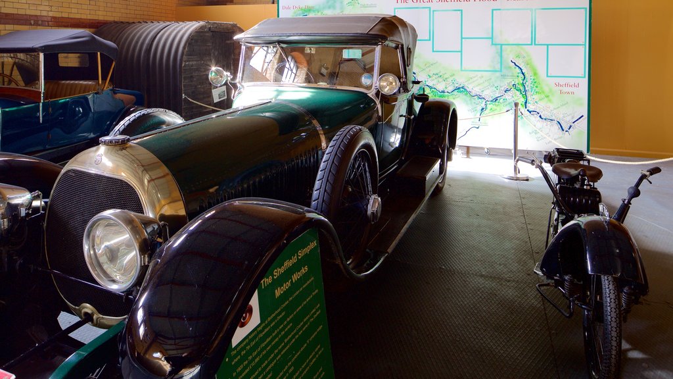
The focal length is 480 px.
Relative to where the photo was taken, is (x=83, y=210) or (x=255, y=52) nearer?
(x=83, y=210)

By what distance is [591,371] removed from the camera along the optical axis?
2.33m

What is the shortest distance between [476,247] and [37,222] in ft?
10.1

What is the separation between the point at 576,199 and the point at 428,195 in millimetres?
1147

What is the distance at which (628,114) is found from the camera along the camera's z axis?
23.2ft

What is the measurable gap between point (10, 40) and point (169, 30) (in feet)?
8.45

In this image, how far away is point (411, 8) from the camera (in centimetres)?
743

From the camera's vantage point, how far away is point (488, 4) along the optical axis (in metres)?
7.00

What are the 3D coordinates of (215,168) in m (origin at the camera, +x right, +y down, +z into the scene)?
(-0.55, -0.10, 2.19)

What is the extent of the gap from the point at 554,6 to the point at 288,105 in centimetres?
532

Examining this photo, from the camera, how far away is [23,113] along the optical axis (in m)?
4.90

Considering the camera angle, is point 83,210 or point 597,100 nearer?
point 83,210

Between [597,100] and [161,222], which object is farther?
[597,100]

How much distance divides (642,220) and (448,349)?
118 inches

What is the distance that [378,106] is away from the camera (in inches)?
137

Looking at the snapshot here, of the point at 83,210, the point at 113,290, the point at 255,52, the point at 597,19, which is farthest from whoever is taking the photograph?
the point at 597,19

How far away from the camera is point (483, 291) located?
126 inches

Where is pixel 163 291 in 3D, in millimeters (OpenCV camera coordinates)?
(-509, 300, 1407)

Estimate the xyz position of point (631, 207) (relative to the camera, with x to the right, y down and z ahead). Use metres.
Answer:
(2.96, 0.18, 4.79)

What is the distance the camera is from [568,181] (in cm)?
336

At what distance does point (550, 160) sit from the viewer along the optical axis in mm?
3730

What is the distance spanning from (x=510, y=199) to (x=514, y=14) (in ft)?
10.5

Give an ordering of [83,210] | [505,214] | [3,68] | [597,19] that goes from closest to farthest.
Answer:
[83,210]
[505,214]
[3,68]
[597,19]
